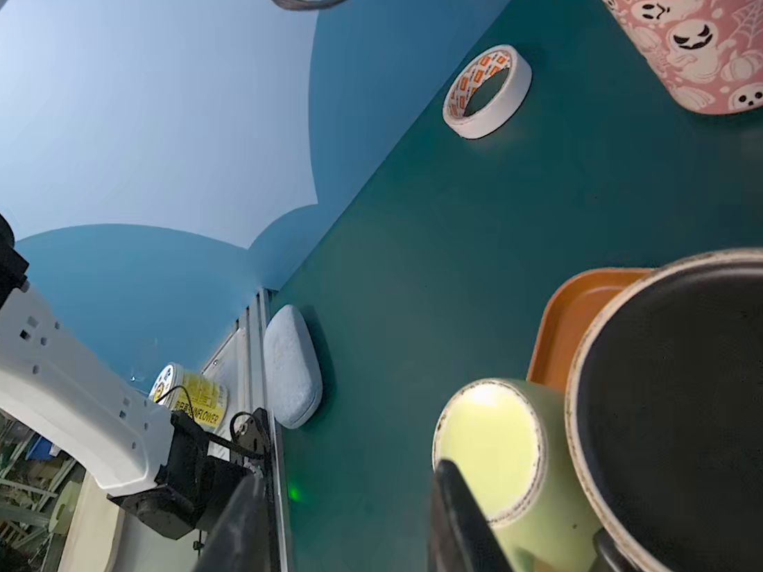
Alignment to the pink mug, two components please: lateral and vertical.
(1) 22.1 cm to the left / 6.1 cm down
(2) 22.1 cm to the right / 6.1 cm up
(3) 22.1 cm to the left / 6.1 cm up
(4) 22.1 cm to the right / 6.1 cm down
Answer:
2
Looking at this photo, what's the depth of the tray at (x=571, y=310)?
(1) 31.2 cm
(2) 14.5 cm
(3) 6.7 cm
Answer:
1
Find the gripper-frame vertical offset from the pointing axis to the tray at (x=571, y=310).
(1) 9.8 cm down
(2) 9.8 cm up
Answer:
1
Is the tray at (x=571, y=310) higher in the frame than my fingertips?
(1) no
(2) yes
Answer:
2
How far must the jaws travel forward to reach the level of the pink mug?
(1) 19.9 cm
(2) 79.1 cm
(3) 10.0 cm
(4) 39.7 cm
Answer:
1
